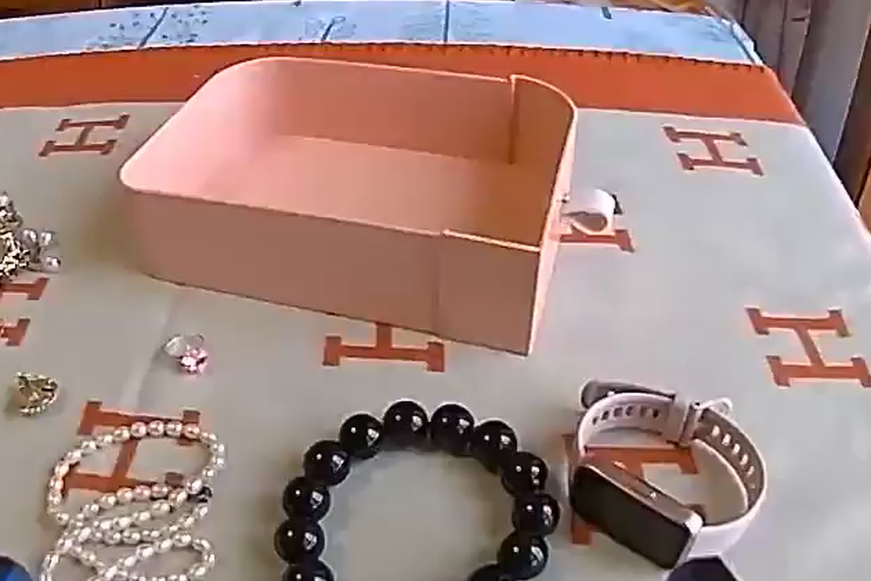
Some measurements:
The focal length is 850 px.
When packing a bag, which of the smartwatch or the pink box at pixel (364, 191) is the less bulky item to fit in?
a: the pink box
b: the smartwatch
b: the smartwatch
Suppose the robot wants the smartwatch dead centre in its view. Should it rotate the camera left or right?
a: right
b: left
a: right
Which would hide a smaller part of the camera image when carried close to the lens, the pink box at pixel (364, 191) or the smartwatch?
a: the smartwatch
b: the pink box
a: the smartwatch
